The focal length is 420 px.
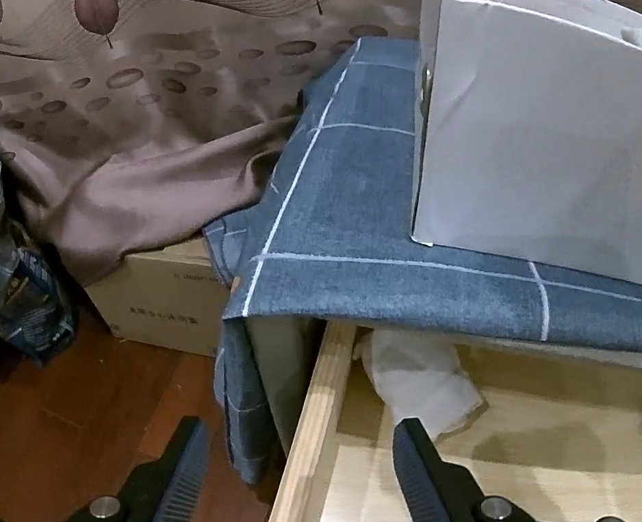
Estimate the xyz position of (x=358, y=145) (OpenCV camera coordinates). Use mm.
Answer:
(23, -72, 254)

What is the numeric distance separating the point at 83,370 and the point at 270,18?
64.0cm

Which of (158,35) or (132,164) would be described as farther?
(132,164)

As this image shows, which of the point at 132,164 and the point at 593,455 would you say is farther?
the point at 132,164

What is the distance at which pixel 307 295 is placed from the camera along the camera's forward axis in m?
0.171

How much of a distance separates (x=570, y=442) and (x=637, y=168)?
0.702 ft

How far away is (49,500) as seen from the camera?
1.576 feet

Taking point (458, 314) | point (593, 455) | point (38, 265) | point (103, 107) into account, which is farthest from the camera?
point (38, 265)

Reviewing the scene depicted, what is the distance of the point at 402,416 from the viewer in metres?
0.247

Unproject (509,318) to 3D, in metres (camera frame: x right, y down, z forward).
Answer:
(0.077, 0.022, 0.157)

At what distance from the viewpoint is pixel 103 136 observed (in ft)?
1.809

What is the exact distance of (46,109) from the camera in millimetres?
493

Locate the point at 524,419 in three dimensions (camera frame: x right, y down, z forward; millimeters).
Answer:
(151, 111, 266)

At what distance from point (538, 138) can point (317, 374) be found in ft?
0.524

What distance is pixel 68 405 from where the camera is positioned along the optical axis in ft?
1.971

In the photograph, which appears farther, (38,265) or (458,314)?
(38,265)

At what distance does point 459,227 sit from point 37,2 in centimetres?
55.4

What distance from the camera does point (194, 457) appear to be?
94 mm

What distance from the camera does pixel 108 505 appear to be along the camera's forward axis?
6.6 centimetres

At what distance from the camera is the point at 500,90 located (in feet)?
0.435

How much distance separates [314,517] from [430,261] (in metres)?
0.155

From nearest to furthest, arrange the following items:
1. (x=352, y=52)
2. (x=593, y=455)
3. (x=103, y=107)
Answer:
(x=593, y=455), (x=352, y=52), (x=103, y=107)

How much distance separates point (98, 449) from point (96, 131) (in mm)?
492
